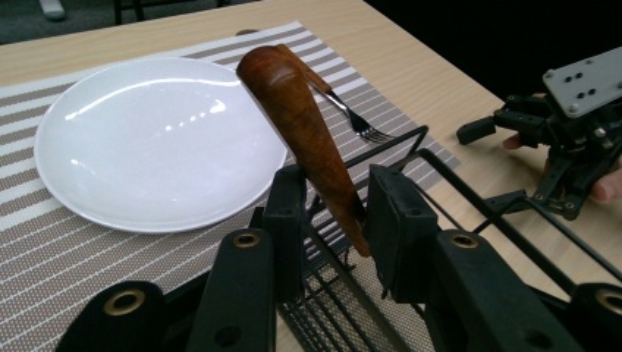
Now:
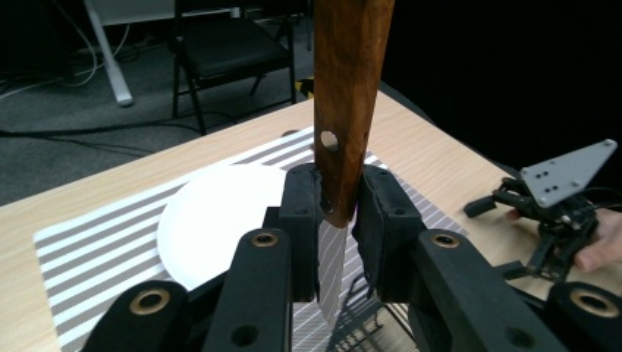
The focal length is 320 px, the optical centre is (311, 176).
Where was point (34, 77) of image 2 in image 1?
out of view
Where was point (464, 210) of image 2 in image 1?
[457, 134]
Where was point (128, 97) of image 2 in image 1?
[58, 9]
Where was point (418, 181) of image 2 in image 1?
[404, 100]
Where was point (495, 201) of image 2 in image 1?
[495, 124]
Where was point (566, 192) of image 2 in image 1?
[607, 97]
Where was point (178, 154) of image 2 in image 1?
[87, 42]
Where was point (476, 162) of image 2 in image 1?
[469, 86]
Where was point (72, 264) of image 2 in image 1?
out of view
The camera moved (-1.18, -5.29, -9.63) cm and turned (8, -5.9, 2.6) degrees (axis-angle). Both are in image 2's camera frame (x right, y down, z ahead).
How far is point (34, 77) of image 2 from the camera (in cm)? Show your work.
In image 1: out of view, so can't triangulate
Depth ~ 169.6 cm
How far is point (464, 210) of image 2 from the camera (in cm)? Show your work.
In image 1: (457, 134)
Lens distortion: small
Without the rotation = (457, 134) rotated by (-8, 5.9, -2.6) degrees = (496, 170)
Shift in y = 170 - 210 = -40 px
Pixels from centre = 170 - 176 = -6 px
Depth = (focal length * move down - pixels from centre * move ahead) / shift = (320 * (-5.29) - (-6) * (-9.63)) / (-40) = (-1692.8 - 57.78) / (-40) = -1750.58 / (-40) = 43.8 cm
